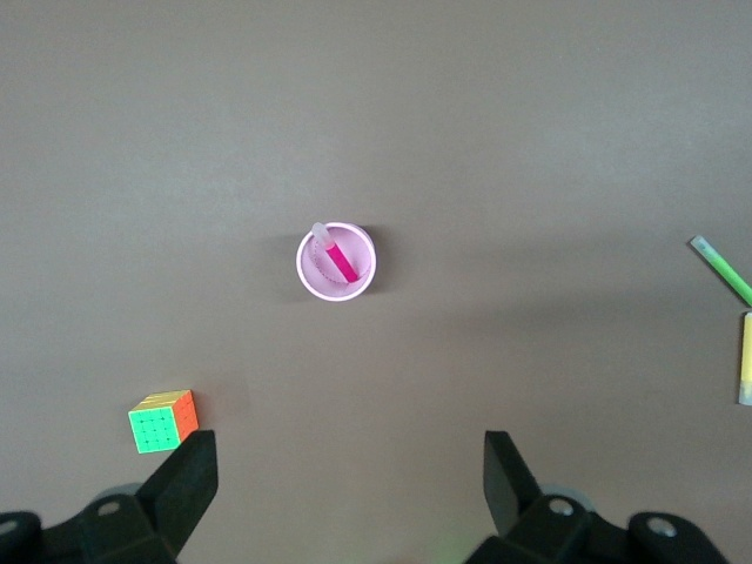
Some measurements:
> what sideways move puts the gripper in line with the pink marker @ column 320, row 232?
It comes to 0.056 meters to the left.
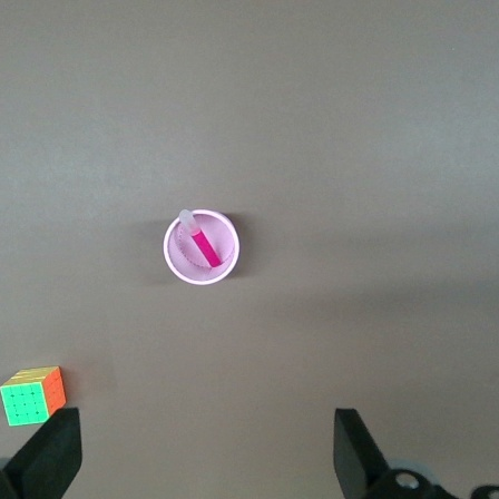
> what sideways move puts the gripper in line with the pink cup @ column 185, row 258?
It comes to 0.059 meters to the left.
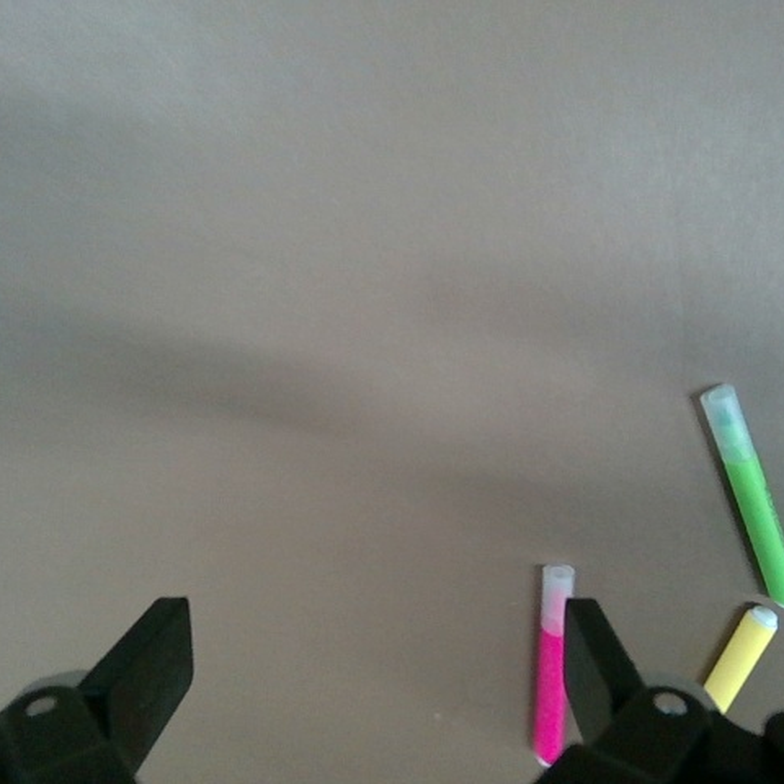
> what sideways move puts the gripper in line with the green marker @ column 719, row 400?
It comes to 0.149 meters to the right.
